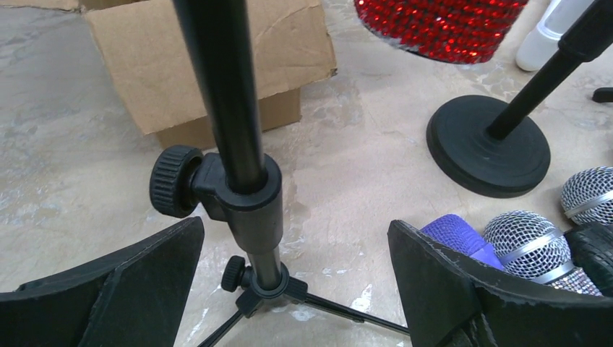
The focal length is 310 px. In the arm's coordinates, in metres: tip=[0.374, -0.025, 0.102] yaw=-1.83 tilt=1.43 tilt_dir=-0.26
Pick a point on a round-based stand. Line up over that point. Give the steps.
Round-based stand: pixel (499, 168)
Going straight down, the gripper lands at: (296, 278)
Error right in the picture ≈ 0.171 m
Error up in the picture ≈ 0.090 m
Picture right, in the arm's axes = (cos(yaw), sin(yaw)) = (cos(-1.83), sin(-1.83)) = (-0.256, -0.967)
Picture up, in the arm's axes = (-sin(yaw), cos(yaw)) = (0.967, -0.256)
Move = error right × picture right + error up × picture up = 0.171 × (-0.256, -0.967) + 0.090 × (0.967, -0.256) = (0.043, -0.188) m
Target = tip + move = (0.374, -0.025) + (0.043, -0.188) = (0.417, -0.213) m
Distance to move = √(0.043² + (-0.188)²) = 0.193 m
Already lined up (within 0.02 m)? 0.193 ≥ 0.02, so no
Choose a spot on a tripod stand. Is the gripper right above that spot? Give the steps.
Tripod stand: pixel (228, 181)
Going straight down, the gripper lands at: (296, 278)
Error right in the picture ≈ -0.015 m
Error up in the picture ≈ -0.020 m, ignoring height (the point only appears above the landing spot because of the viewpoint)
Picture right, in the arm's axes = (cos(yaw), sin(yaw)) = (cos(-1.83), sin(-1.83)) = (-0.256, -0.967)
Picture up, in the arm's axes = (-sin(yaw), cos(yaw)) = (0.967, -0.256)
Move = error right × picture right + error up × picture up = -0.015 × (-0.256, -0.967) + (-0.020) × (0.967, -0.256) = (-0.015, 0.020) m
Target = tip + move = (0.374, -0.025) + (-0.015, 0.020) = (0.359, -0.005) m
Distance to move = √((-0.015)² + 0.020²) = 0.025 m
Lined up (within 0.02 m)? 0.025 ≥ 0.02, so no
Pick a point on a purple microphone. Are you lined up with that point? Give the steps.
Purple microphone: pixel (447, 230)
Going straight down, the gripper lands at: (296, 278)
Error right in the picture ≈ 0.096 m
Error up in the picture ≈ 0.019 m
Picture right, in the arm's axes = (cos(yaw), sin(yaw)) = (cos(-1.83), sin(-1.83)) = (-0.256, -0.967)
Picture up, in the arm's axes = (-sin(yaw), cos(yaw)) = (0.967, -0.256)
Move = error right × picture right + error up × picture up = 0.096 × (-0.256, -0.967) + 0.019 × (0.967, -0.256) = (-0.006, -0.098) m
Target = tip + move = (0.374, -0.025) + (-0.006, -0.098) = (0.368, -0.123) m
Distance to move = √((-0.006)² + (-0.098)²) = 0.098 m
Lined up (within 0.02 m)? 0.098 ≥ 0.02, so no
